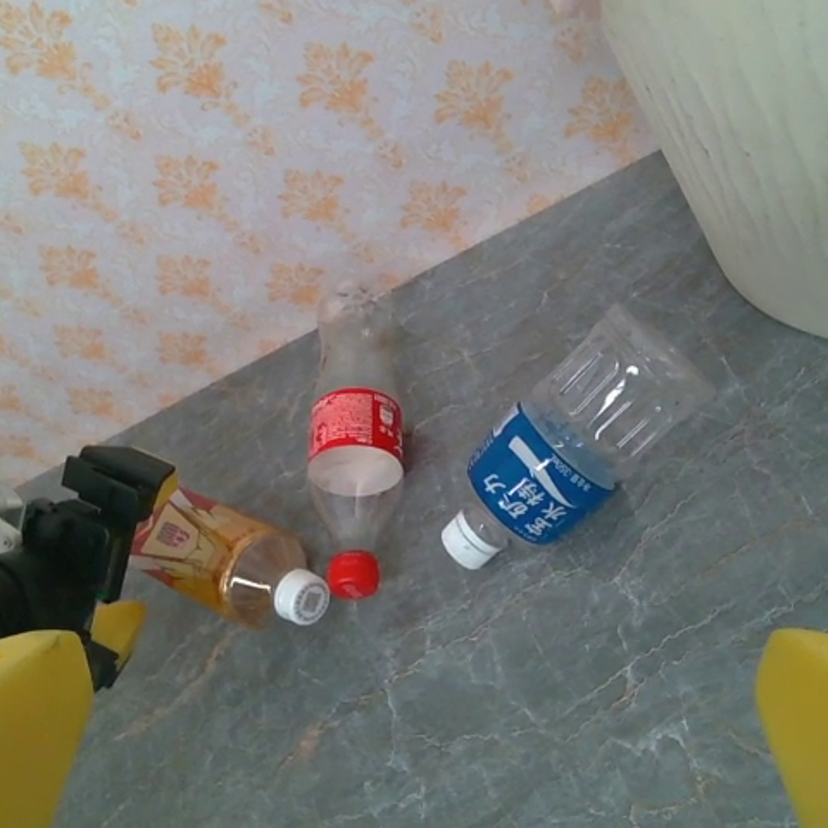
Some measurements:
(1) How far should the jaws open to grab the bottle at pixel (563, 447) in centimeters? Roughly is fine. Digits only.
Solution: 6
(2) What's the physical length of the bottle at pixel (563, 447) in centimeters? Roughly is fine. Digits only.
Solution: 16
